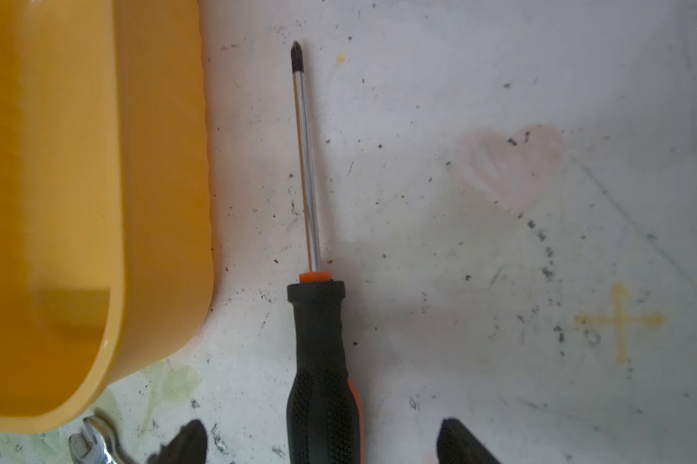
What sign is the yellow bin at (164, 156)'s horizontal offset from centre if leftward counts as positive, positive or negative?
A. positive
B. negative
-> A. positive
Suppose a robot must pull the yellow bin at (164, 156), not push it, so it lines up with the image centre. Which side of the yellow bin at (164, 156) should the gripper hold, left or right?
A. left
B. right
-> B. right
